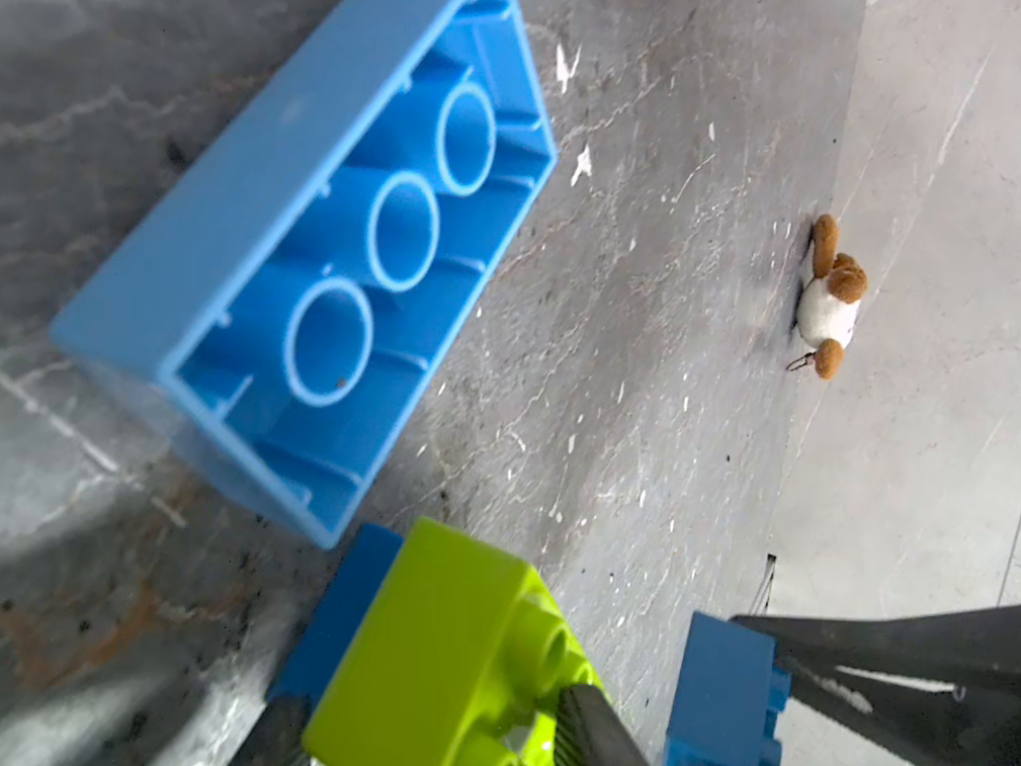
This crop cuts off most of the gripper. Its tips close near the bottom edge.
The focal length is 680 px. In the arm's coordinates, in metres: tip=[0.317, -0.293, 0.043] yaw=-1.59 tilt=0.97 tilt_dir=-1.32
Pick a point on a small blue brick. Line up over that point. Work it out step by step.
Small blue brick: pixel (318, 654)
Where the gripper would land: (433, 736)
Error right in the image: about 0.001 m
Error up in the image: about 0.003 m
Image right, in the arm's axes = (cos(yaw), sin(yaw)) = (cos(-1.59), sin(-1.59)) = (-0.019, -1.000)
Image up, in the arm's axes = (-sin(yaw), cos(yaw)) = (1.000, -0.019)
Move = error right * image right + error up * image up = 0.001 * (-0.019, -1.000) + 0.003 * (1.000, -0.019) = (0.003, -0.001) m
Target = tip + move = (0.317, -0.293) + (0.003, -0.001) = (0.320, -0.294) m
Distance to move = sqrt(0.003^2 + (-0.001)^2) = 0.003 m
Lined up already (within 0.02 m)? 0.003 < 0.02, so yes
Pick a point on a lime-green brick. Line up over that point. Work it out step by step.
Lime-green brick: pixel (459, 663)
Where the gripper would land: (433, 736)
Error right in the image: about 0.002 m
Error up in the image: about 0.011 m
Image right, in the arm's axes = (cos(yaw), sin(yaw)) = (cos(-1.59), sin(-1.59)) = (-0.019, -1.000)
Image up, in the arm's axes = (-sin(yaw), cos(yaw)) = (1.000, -0.019)
Move = error right * image right + error up * image up = 0.002 * (-0.019, -1.000) + 0.011 * (1.000, -0.019) = (0.011, -0.002) m
Target = tip + move = (0.317, -0.293) + (0.011, -0.002) = (0.328, -0.295) m
Distance to move = sqrt(0.011^2 + (-0.002)^2) = 0.011 m
Lined up already (within 0.02 m)? 0.011 < 0.02, so yes
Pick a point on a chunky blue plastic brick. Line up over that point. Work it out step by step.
Chunky blue plastic brick: pixel (365, 258)
Where the gripper would land: (433, 736)
Error right in the image: about -0.008 m
Error up in the image: about 0.064 m
Image right, in the arm's axes = (cos(yaw), sin(yaw)) = (cos(-1.59), sin(-1.59)) = (-0.019, -1.000)
Image up, in the arm's axes = (-sin(yaw), cos(yaw)) = (1.000, -0.019)
Move = error right * image right + error up * image up = -0.008 * (-0.019, -1.000) + 0.064 * (1.000, -0.019) = (0.064, 0.007) m
Target = tip + move = (0.317, -0.293) + (0.064, 0.007) = (0.381, -0.286) m
Distance to move = sqrt(0.064^2 + 0.007^2) = 0.064 m
Lined up already (within 0.02 m)? 0.064 >= 0.02, so no
